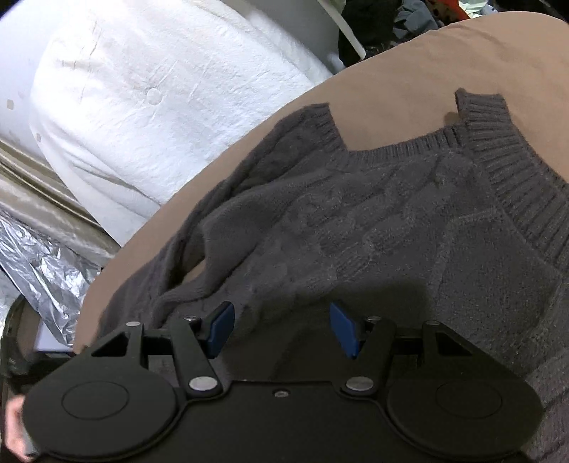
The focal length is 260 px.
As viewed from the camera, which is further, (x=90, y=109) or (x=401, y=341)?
(x=90, y=109)

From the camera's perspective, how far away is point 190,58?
16.82 inches

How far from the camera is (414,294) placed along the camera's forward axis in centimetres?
13.2

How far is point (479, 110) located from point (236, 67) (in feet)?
1.601

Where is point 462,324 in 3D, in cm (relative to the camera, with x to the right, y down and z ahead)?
(9.4, 3.9, 10.6)

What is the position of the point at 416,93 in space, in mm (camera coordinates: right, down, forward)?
(135, -151, 198)

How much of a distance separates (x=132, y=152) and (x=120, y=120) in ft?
0.293

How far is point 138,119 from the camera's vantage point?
0.503 meters

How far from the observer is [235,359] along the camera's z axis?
0.656 ft

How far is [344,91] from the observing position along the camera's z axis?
10.82 inches

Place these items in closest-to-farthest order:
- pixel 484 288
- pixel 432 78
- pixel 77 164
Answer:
pixel 484 288
pixel 432 78
pixel 77 164

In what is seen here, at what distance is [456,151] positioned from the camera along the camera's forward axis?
0.456 ft

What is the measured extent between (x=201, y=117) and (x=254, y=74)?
155 mm

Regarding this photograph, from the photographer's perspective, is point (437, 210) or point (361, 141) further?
point (361, 141)

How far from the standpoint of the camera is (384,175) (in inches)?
6.80

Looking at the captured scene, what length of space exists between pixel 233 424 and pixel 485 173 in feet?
0.590

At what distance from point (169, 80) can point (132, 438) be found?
621 mm

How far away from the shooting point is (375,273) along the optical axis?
6.07 inches

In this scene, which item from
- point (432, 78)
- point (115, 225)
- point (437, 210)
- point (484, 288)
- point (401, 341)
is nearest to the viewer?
point (401, 341)

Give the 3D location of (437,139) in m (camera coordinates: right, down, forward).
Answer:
(0.114, -0.078, 0.151)

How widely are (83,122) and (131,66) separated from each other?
0.668 ft

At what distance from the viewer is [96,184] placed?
0.656 m

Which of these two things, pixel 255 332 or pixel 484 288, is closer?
pixel 484 288
